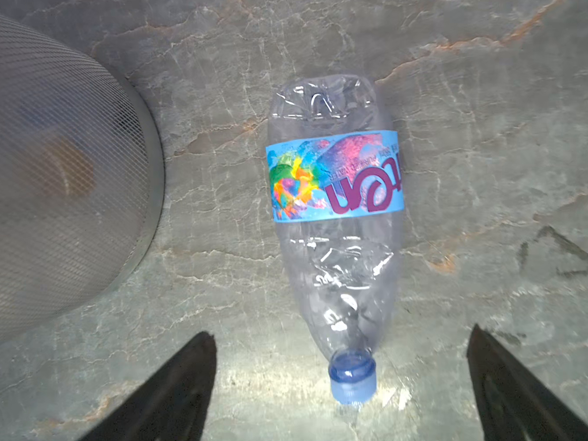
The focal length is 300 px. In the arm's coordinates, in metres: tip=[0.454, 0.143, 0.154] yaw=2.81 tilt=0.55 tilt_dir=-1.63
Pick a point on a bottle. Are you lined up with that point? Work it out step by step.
Bottle: pixel (332, 151)
Where the gripper would land: (364, 276)
Offset right in the image ≈ -0.018 m
Offset up in the image ≈ 0.074 m
Image right, in the arm's axes = (cos(yaw), sin(yaw)) = (cos(2.81), sin(2.81)) = (-0.946, 0.326)
Image up, in the arm's axes = (-sin(yaw), cos(yaw)) = (-0.326, -0.946)
Move = offset right × image right + offset up × image up = -0.018 × (-0.946, 0.326) + 0.074 × (-0.326, -0.946) = (-0.007, -0.076) m
Target = tip + move = (0.454, 0.143) + (-0.007, -0.076) = (0.447, 0.067) m
Length of the move = √((-0.007)² + (-0.076)²) = 0.076 m
Lined up (within 0.02 m)? 0.076 ≥ 0.02, so no
